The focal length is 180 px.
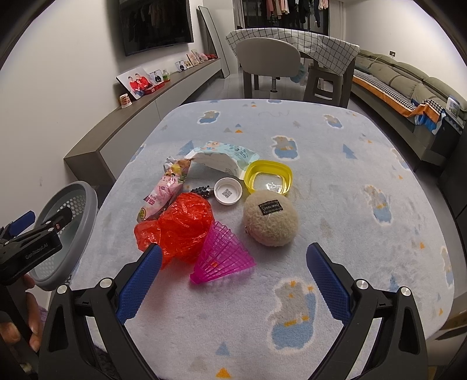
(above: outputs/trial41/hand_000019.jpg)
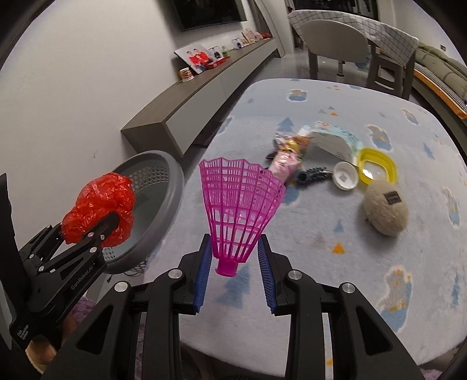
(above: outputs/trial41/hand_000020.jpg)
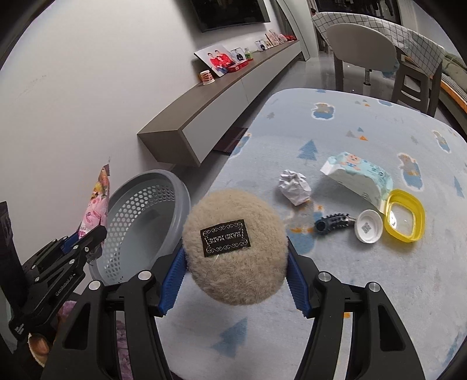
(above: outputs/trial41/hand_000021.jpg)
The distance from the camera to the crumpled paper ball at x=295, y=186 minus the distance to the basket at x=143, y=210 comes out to -7.8 inches.
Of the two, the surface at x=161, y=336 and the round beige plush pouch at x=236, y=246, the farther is the surface at x=161, y=336.
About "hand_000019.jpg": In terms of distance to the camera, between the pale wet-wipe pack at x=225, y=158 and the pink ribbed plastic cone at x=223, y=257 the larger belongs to the pale wet-wipe pack.
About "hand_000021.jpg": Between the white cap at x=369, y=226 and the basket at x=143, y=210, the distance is 18.6 inches.
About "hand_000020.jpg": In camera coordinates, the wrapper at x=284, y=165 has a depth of 8.9 inches.
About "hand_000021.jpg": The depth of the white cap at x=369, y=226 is 6.9 inches.
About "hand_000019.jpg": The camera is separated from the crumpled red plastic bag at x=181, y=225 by 7.0 inches.
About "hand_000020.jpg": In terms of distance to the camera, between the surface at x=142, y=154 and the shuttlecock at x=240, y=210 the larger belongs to the surface at x=142, y=154.
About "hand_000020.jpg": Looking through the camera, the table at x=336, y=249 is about 7.1 inches away.
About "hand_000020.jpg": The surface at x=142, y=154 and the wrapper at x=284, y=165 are 12.1 inches apart.
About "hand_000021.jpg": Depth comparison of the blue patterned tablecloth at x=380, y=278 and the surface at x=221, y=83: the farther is the surface at x=221, y=83.
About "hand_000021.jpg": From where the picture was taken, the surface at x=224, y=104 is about 30.9 inches away.
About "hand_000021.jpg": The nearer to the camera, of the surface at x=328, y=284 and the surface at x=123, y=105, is the surface at x=328, y=284.
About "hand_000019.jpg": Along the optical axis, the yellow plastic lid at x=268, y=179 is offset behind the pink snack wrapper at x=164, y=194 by 1.7 inches.
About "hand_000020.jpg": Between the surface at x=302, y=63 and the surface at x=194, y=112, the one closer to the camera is the surface at x=194, y=112.
